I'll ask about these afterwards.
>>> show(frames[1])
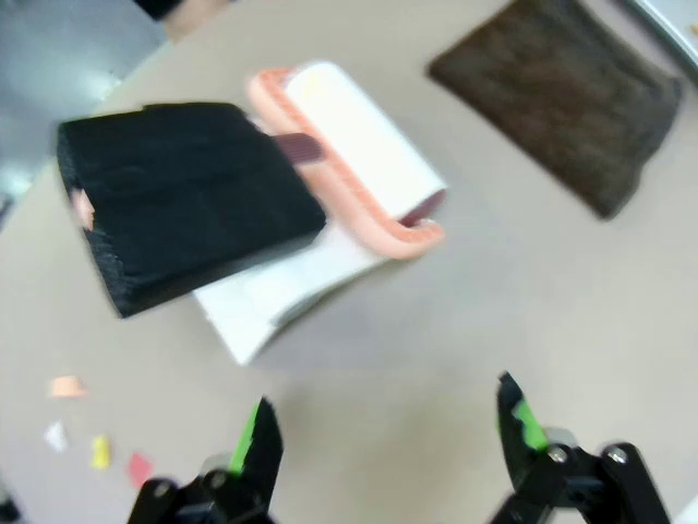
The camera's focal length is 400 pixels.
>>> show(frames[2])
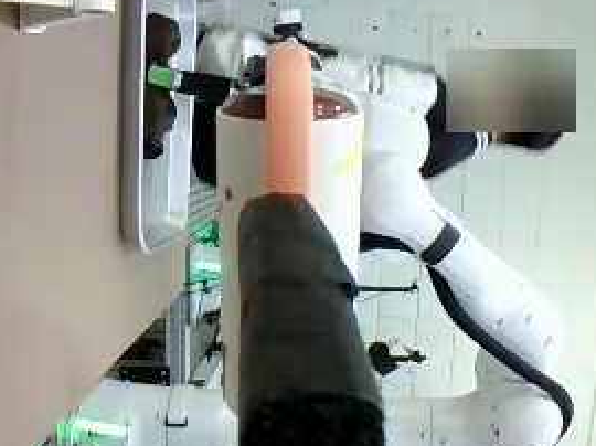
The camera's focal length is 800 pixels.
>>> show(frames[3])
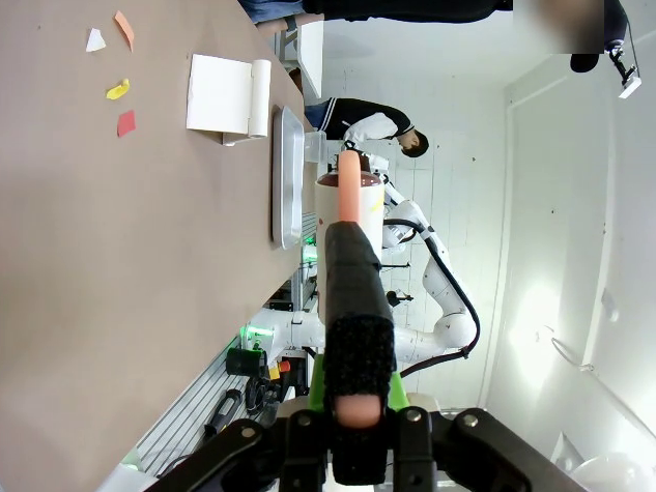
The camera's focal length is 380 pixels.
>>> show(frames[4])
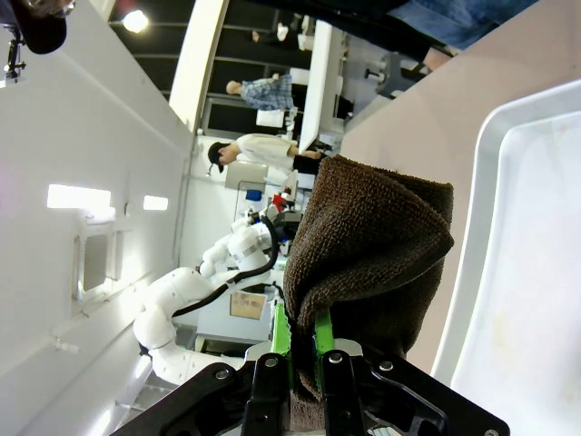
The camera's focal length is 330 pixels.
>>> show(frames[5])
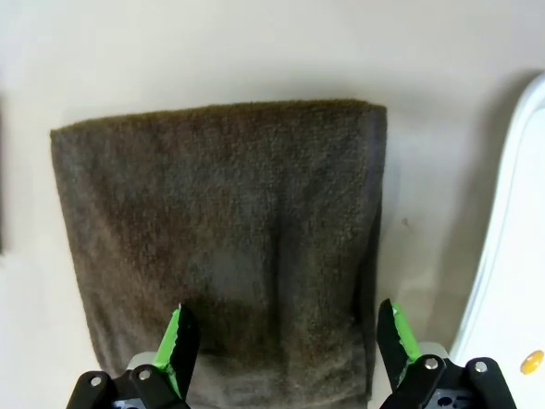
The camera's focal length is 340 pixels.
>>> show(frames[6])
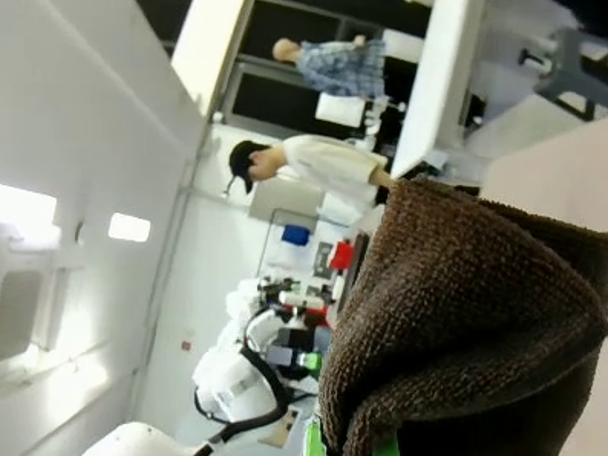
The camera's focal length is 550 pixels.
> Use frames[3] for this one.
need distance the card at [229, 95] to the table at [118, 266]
~0.270 meters
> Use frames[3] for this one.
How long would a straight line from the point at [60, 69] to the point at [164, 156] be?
~0.185 meters
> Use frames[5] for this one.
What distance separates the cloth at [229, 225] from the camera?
~0.141 meters
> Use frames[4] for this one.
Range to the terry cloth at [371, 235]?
~0.129 meters
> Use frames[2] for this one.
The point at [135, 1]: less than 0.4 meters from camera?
no
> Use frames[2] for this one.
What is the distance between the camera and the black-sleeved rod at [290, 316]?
~0.117 meters
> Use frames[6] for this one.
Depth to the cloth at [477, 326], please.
~0.126 meters
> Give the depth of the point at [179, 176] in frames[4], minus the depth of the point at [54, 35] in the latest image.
2.375 meters
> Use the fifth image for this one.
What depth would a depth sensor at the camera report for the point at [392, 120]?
~0.134 meters
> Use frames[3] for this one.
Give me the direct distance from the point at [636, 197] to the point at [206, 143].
~2.224 meters
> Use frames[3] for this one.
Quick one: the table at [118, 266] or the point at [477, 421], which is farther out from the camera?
the table at [118, 266]
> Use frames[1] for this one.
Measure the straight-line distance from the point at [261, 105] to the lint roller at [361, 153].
~0.061 meters
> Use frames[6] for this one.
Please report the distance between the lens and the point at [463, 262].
~0.125 meters
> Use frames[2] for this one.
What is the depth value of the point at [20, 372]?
~0.582 meters
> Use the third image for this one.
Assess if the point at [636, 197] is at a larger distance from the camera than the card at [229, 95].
yes
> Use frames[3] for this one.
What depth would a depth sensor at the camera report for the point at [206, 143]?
~0.505 meters
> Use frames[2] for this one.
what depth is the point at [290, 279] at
~0.127 meters
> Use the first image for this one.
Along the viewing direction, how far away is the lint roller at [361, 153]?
~0.193 meters
